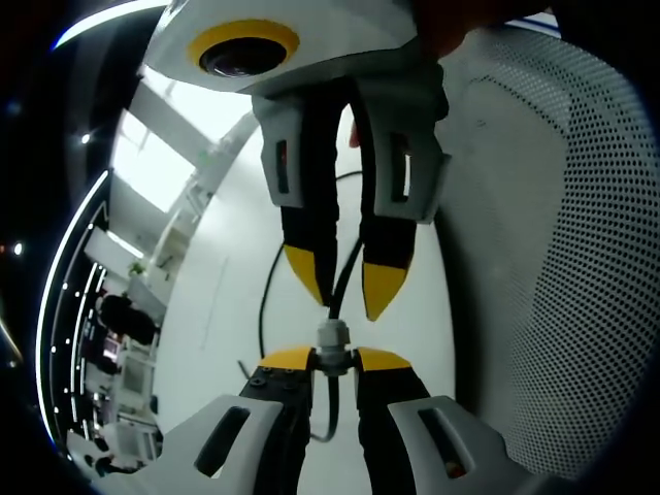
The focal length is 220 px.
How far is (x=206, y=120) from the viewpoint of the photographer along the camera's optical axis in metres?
1.987

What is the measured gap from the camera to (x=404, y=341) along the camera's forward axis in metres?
0.221

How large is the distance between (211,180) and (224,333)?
4.395ft

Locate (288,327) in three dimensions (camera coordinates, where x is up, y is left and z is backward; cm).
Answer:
(-12.4, 7.2, -33.0)

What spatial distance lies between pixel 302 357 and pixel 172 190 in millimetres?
3809

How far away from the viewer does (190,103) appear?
5.737 ft

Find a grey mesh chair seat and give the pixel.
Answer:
(536, 206)

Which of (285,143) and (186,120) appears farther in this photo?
(186,120)

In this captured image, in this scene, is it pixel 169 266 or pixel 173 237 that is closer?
pixel 173 237

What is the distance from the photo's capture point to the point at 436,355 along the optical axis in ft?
0.629

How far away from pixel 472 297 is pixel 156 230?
15.919ft

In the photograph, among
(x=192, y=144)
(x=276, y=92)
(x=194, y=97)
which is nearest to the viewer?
(x=276, y=92)

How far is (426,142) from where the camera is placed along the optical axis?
6.2 cm

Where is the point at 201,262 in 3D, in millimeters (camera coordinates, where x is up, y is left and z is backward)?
(-50, 513, -742)

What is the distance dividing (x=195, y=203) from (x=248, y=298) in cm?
178.3

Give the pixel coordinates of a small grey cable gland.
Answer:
(332, 341)

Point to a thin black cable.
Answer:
[270,279]

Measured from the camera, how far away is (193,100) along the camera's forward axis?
1729 mm

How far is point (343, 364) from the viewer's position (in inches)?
3.94

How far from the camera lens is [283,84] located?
64 millimetres
